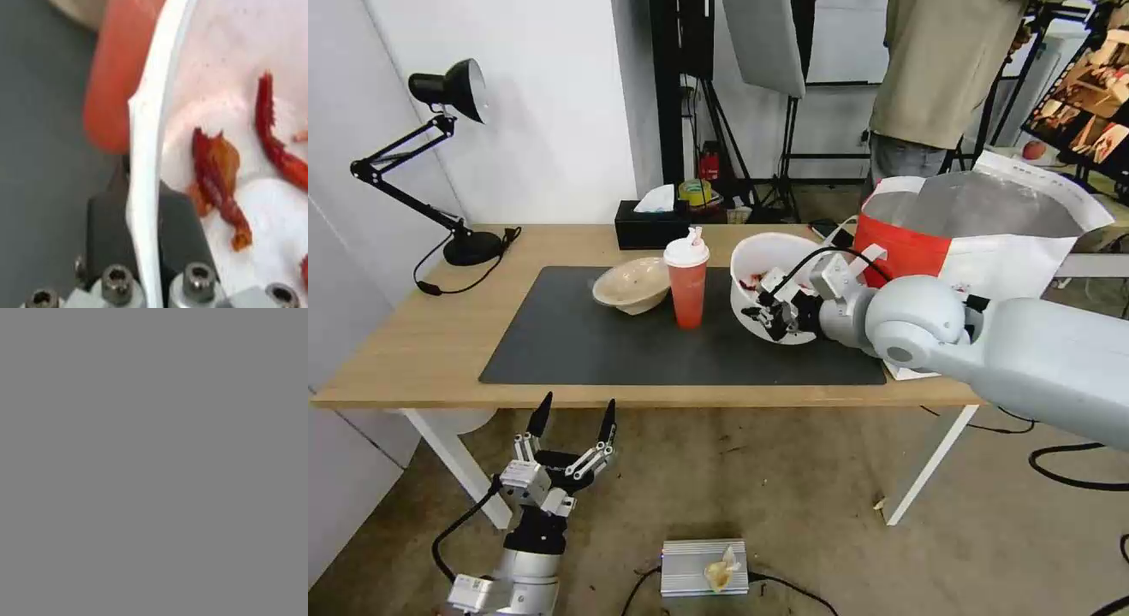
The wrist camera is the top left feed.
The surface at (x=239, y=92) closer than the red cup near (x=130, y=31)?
yes
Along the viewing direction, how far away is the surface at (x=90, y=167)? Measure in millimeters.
363 mm
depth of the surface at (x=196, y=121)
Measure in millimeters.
203 mm
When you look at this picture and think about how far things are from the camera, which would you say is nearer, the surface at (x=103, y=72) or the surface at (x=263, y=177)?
the surface at (x=263, y=177)
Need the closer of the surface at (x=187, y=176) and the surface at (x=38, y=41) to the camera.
the surface at (x=187, y=176)
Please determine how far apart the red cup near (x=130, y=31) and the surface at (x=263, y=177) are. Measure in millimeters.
119 mm
